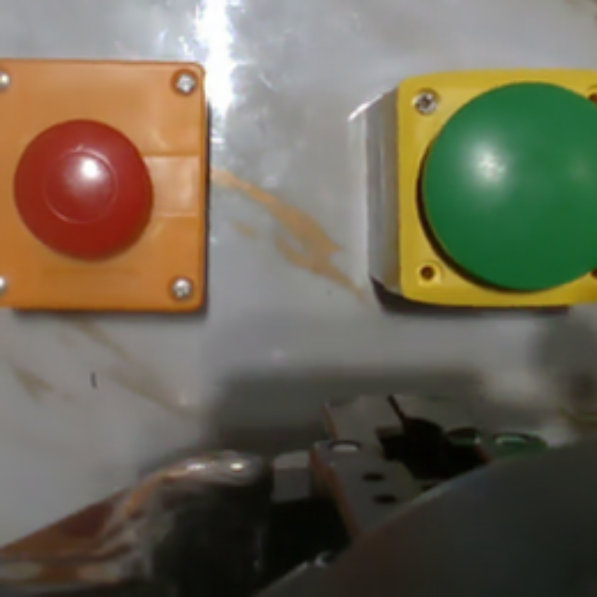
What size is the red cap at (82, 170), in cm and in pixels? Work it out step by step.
True size ≈ 4.0 cm
Endpoints: (82, 121), (82, 257)
Size in pixels = 257 − 121 = 136 px
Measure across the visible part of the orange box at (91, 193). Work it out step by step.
True size ≈ 7.8 cm
Endpoints: (89, 310), (94, 61)
Size in pixels = √((94 − 89)² + (310 − 61)²) = 249 px
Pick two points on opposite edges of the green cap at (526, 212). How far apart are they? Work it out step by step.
True size ≈ 6.0 cm
Endpoints: (526, 84), (526, 289)
Size in pixels = 289 − 84 = 205 px
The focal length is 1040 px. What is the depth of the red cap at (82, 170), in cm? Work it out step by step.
Depth = focal length × true size / size in pixels = 1040 × 4.0 / 136 = 30.6 cm
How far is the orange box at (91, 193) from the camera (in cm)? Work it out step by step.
Depth = focal length × true size / size in pixels = 1040 × 7.8 / 249 = 32.6 cm
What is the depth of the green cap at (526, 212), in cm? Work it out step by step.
Depth = focal length × true size / size in pixels = 1040 × 6.0 / 205 = 30.4 cm
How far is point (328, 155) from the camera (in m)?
0.391
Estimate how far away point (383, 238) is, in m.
0.354
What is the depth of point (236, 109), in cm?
39.1
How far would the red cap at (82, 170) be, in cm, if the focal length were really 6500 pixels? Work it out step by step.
Depth = focal length × true size / size in pixels = 6500 × 4.0 / 136 = 191.2 cm
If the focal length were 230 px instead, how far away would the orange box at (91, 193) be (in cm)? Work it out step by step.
Depth = focal length × true size / size in pixels = 230 × 7.8 / 249 = 7.2 cm
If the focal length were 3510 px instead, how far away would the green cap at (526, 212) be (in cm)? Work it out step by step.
Depth = focal length × true size / size in pixels = 3510 × 6.0 / 205 = 102.7 cm
